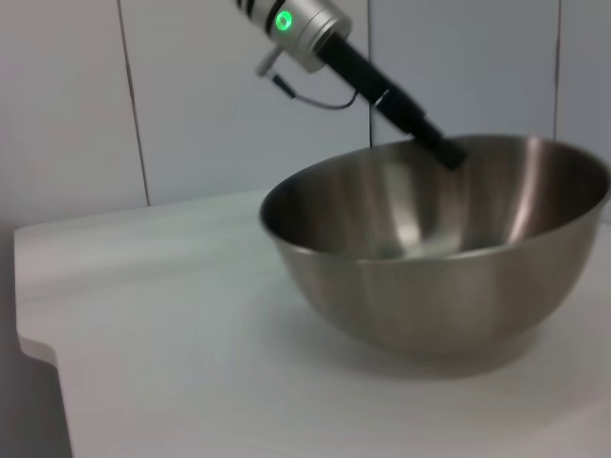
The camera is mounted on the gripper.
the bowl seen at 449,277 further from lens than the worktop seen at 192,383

no

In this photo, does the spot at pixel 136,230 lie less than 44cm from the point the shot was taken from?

no

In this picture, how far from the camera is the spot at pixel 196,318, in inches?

around 18.7in

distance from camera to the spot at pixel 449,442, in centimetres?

around 30.2cm

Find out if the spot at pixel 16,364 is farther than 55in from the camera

no

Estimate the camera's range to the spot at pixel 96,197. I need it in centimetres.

around 85.6cm

